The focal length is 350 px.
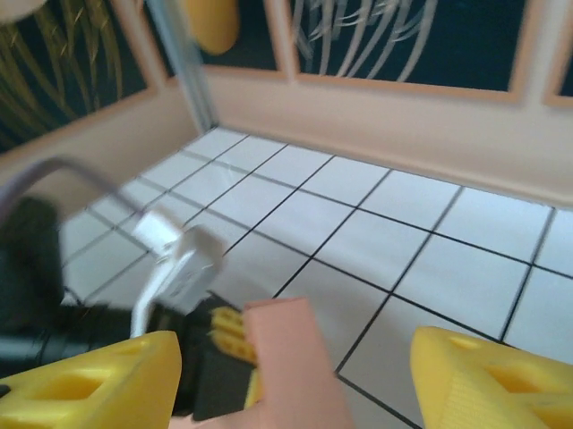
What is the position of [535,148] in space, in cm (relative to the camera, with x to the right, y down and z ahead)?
(29.0, -8.1, 40.7)

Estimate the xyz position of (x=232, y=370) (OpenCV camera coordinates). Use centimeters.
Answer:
(-3.4, 9.7, 22.5)

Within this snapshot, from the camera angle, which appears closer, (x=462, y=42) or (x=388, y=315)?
(x=388, y=315)

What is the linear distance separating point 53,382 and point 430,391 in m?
0.081

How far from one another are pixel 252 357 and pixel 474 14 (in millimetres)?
404

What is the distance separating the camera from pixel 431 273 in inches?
14.21

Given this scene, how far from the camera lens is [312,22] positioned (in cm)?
50.2

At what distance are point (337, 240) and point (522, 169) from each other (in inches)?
9.63

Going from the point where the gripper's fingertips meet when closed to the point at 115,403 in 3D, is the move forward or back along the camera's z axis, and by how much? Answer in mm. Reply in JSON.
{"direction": "back", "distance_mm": 30}

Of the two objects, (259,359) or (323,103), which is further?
(323,103)

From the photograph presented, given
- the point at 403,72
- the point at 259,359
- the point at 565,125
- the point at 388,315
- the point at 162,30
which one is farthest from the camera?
the point at 162,30

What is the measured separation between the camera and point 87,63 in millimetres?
597

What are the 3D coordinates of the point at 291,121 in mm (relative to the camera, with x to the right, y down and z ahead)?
(9, -177, 644)

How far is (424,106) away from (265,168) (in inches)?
10.08

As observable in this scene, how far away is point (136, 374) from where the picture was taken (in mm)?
71

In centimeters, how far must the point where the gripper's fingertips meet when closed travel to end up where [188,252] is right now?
12.0

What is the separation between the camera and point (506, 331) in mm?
301

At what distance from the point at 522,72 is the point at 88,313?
462mm

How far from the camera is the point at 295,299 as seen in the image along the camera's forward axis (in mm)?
231

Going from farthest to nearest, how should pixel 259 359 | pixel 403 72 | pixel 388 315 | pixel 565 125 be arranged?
pixel 403 72 → pixel 565 125 → pixel 388 315 → pixel 259 359

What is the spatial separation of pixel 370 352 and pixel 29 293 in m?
0.257

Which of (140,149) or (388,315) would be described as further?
(140,149)

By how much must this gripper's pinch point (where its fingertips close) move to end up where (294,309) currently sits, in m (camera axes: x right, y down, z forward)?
(0.003, 0.024, 0.132)

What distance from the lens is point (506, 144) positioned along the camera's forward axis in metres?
0.425

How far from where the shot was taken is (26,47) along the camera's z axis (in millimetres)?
531

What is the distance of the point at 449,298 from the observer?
0.336 m

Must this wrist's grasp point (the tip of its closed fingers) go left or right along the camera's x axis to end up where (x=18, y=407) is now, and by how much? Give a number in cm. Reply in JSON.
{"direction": "left", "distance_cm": 4.8}
